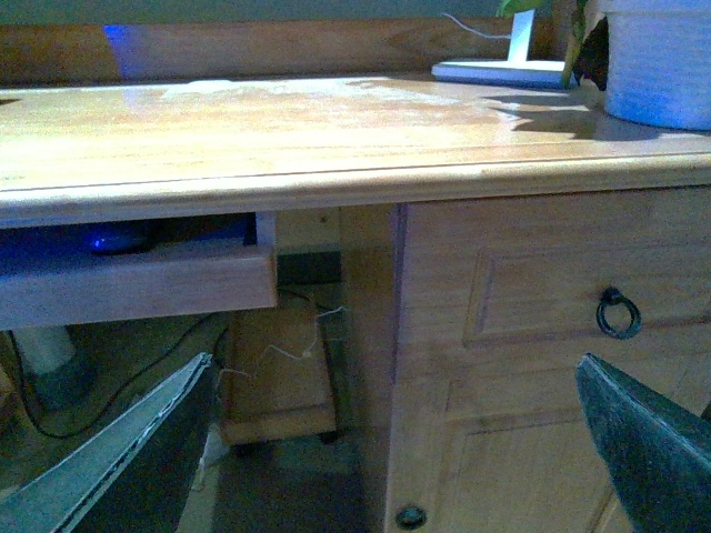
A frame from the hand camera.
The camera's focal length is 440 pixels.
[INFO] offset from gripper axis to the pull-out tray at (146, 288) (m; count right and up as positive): -0.165, -0.106
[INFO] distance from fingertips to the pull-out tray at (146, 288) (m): 0.282
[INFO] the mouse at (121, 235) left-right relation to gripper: left
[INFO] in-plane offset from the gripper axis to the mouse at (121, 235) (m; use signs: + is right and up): -0.182, -0.070
